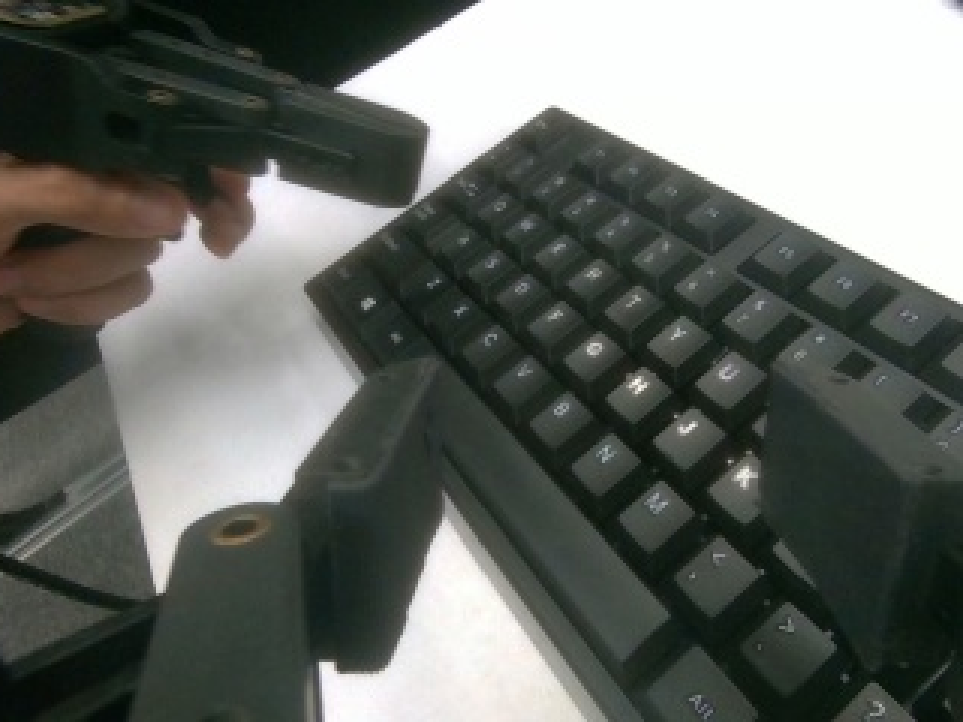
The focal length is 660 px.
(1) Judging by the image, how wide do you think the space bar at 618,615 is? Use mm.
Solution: A gripper closing on the space bar at 618,615 needs an opening of about 16 millimetres.
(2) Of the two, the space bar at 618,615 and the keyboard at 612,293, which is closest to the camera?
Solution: Of the space bar at 618,615 and the keyboard at 612,293, the one in front from the camera's view is the space bar.
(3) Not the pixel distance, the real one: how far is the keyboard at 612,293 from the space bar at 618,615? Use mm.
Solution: The actual distance between the keyboard at 612,293 and the space bar at 618,615 is close to 94 millimetres.
